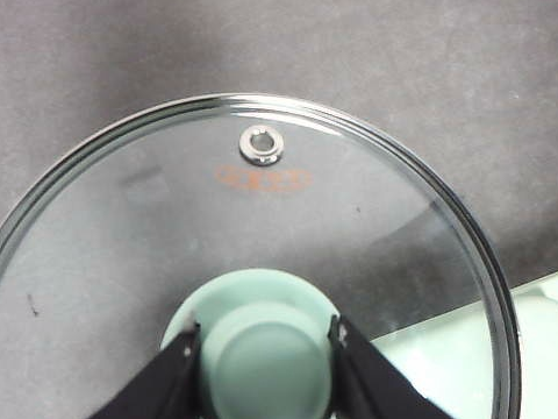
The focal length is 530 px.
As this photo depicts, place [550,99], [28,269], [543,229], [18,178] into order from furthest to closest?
[550,99] > [543,229] > [18,178] > [28,269]

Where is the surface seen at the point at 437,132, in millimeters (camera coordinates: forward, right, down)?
(403, 120, -59)

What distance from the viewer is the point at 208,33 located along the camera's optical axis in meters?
0.40

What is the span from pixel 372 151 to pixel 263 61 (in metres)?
0.26

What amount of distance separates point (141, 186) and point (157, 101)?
0.779ft

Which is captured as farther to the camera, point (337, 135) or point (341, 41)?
point (341, 41)

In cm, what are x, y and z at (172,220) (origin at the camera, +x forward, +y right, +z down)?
(35.1, -7.1, 0.7)

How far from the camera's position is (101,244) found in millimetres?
346

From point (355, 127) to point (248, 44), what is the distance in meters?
0.27

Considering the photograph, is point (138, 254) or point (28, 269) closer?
point (28, 269)

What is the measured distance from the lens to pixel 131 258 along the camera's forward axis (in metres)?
0.35

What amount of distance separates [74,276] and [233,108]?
0.23 m

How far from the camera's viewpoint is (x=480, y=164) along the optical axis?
40.0cm

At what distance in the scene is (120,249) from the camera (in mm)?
348

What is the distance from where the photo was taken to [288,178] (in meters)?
0.17

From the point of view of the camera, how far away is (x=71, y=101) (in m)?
0.38

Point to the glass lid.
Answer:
(119, 281)

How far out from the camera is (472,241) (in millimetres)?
162
